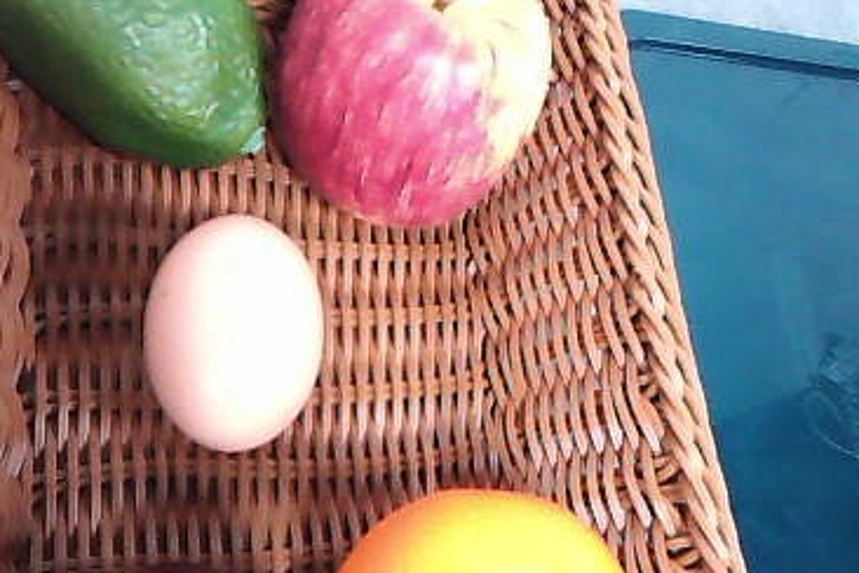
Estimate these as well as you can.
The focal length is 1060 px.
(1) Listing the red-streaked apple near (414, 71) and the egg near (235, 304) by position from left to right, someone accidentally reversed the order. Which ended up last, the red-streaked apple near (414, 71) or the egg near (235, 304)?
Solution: The egg
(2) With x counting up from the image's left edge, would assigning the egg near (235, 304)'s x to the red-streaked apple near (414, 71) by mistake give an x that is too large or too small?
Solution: Too small
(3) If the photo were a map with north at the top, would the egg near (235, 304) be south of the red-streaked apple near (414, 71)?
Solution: Yes
